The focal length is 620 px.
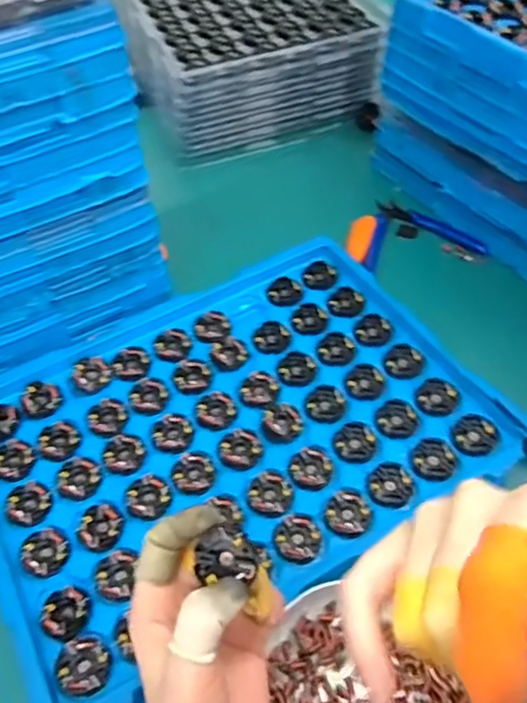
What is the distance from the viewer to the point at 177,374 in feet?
1.64

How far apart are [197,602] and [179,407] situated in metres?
0.22

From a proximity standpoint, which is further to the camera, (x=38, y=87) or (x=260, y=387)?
(x=260, y=387)

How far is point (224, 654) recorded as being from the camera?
0.31 m

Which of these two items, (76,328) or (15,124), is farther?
(76,328)

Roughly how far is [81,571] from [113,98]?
0.32 meters

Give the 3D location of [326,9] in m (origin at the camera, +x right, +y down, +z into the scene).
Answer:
(0.075, -0.408, 0.729)

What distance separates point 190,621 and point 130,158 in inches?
12.74

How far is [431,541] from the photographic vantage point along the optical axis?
0.730ft

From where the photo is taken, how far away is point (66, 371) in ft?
1.65

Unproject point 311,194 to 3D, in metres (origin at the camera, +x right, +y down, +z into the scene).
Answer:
(0.066, -0.216, 0.845)

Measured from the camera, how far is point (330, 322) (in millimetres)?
535

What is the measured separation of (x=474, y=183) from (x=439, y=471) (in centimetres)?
28.2

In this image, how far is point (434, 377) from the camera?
493 millimetres

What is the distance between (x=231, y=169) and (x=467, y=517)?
27.18 inches

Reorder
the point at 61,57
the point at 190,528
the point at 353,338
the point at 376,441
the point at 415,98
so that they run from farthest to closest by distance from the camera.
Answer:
1. the point at 415,98
2. the point at 353,338
3. the point at 376,441
4. the point at 61,57
5. the point at 190,528

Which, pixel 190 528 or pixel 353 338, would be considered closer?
pixel 190 528

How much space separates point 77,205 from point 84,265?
0.181 feet

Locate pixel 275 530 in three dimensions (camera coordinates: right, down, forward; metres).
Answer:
(0.008, 0.120, 0.418)

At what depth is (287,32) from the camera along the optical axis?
2.275 ft

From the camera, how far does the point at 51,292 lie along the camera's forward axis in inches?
19.02

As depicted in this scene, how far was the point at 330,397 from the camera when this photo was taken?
1.589 feet

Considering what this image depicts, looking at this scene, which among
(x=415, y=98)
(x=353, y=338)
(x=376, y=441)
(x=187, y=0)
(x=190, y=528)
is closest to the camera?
(x=190, y=528)
